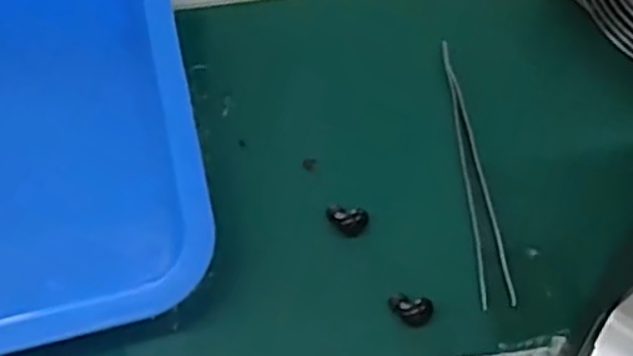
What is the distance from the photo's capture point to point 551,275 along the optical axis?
1.190 feet

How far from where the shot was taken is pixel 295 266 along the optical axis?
377mm

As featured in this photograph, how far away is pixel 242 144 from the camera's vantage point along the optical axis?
40.4cm

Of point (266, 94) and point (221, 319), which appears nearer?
point (221, 319)

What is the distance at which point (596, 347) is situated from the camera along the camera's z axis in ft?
0.90

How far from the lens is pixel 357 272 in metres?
0.37

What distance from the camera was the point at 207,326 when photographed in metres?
0.37

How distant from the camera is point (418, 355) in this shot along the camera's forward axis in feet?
1.18

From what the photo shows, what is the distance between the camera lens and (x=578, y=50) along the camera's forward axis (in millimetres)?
415

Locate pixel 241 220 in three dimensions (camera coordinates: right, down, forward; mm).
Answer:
(-37, 21, 385)

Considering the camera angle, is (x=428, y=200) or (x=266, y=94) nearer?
(x=428, y=200)

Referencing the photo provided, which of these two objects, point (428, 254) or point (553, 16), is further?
point (553, 16)

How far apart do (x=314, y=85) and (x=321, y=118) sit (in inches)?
0.87

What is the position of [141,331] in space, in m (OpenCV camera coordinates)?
(-0.081, 0.072, 0.367)

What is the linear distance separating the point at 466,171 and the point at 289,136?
0.10m

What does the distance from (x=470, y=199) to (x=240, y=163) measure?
118 mm

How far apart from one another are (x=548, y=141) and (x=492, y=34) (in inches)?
2.85

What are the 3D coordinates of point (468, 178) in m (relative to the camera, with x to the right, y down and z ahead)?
(0.076, 0.000, 0.382)

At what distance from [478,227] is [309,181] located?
0.290 feet

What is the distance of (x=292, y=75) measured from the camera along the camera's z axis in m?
0.43

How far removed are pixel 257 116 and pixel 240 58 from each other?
3.9 cm
